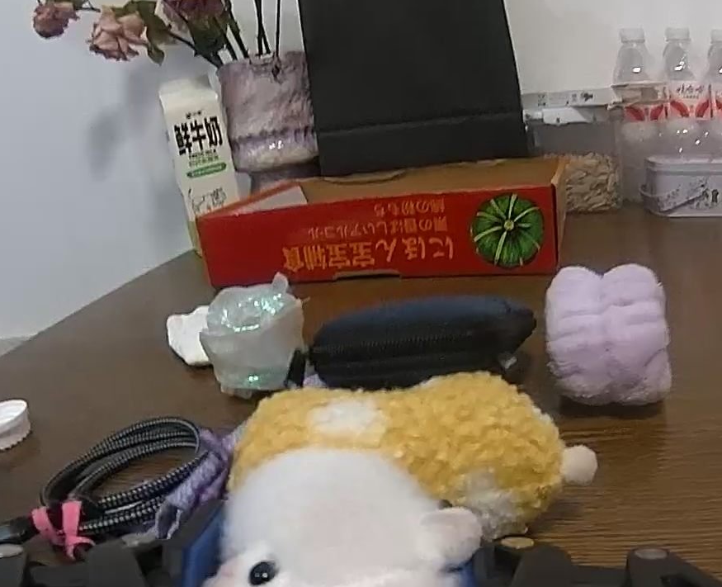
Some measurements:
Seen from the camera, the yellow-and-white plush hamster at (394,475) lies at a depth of 12.0cm.
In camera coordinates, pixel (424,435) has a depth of 14.1cm.
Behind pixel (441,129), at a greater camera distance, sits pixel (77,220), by 32.9cm.
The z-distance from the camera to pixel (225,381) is 32.8cm.
